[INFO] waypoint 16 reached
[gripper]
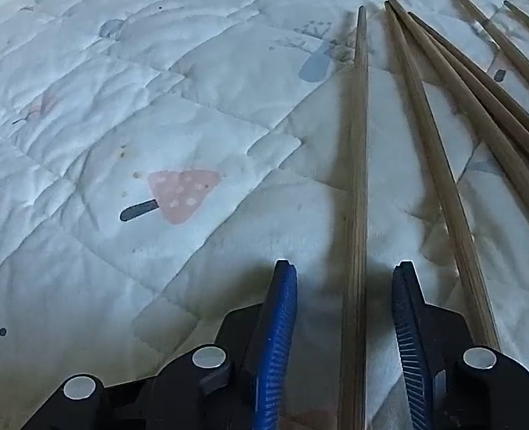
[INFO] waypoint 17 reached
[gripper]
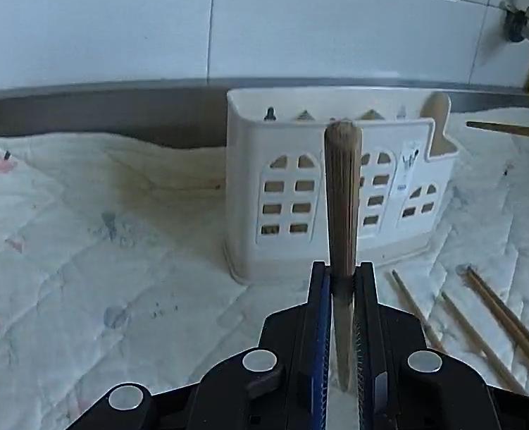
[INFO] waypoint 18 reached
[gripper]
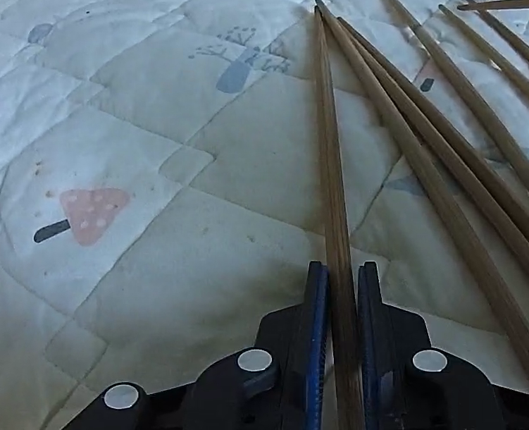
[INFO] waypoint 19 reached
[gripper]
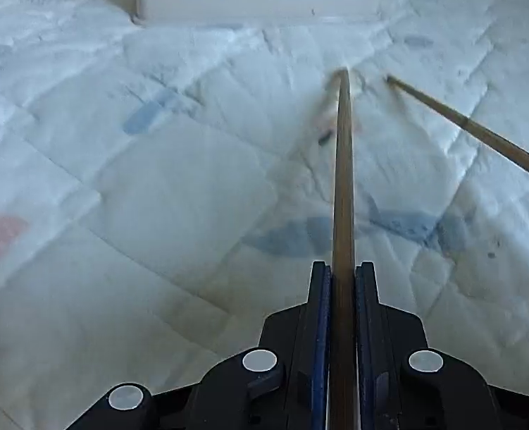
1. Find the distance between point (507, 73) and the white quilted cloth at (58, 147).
Best guess: 30.0cm.
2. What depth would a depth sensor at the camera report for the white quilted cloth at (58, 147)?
Around 19.7cm.
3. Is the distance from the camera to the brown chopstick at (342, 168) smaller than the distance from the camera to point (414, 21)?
Yes.
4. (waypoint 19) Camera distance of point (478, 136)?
It's about 21.0cm away.
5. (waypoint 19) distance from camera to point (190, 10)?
Around 27.7cm.
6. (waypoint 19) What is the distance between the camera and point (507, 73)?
Estimated at 27.2cm.
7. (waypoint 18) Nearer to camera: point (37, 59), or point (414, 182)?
Should be point (414, 182).
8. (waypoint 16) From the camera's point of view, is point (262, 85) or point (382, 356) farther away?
The farther one is point (262, 85).
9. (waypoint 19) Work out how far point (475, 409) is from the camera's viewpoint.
6.3cm or so.
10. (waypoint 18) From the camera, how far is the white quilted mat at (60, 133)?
Roughly 17.5cm from the viewpoint.
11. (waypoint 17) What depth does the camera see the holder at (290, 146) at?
Estimated at 28.7cm.
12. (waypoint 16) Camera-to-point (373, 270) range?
It's about 13.0cm away.
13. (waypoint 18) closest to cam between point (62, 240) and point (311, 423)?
The closer one is point (311, 423).
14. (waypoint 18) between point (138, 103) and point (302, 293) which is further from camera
Probably point (138, 103).
